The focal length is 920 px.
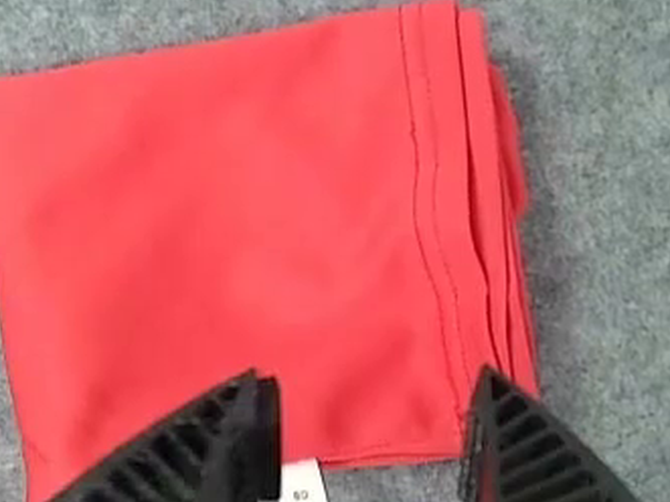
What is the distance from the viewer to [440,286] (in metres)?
0.282

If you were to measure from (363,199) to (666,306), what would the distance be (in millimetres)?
116

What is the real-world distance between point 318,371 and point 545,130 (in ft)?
0.393

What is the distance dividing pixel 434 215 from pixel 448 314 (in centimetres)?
3.1

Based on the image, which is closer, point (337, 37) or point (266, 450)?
point (266, 450)

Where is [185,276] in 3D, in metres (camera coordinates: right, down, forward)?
(-0.047, 0.008, 0.285)

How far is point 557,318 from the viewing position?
0.316 m

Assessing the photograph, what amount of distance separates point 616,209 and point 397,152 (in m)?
0.087

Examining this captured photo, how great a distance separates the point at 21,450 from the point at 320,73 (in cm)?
15.5

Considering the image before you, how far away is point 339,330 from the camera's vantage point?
28.3 cm

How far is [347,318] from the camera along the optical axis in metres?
0.284

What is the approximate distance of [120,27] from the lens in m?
0.318

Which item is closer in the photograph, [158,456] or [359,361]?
[158,456]

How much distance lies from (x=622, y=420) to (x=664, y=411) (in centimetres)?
1.5

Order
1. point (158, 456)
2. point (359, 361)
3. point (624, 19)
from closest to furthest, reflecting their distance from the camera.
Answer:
point (158, 456)
point (359, 361)
point (624, 19)

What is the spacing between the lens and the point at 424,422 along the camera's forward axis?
0.283 metres

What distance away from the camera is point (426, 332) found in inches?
11.20

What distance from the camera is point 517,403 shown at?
126mm

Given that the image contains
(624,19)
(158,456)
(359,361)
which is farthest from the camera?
(624,19)

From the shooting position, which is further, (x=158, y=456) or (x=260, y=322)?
(x=260, y=322)

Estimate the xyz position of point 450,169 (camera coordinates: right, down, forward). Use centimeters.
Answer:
(3.6, -2.5, 28.4)

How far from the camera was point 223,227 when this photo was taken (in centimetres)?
28.8

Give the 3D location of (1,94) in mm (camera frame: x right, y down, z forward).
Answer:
(-107, -50, 295)
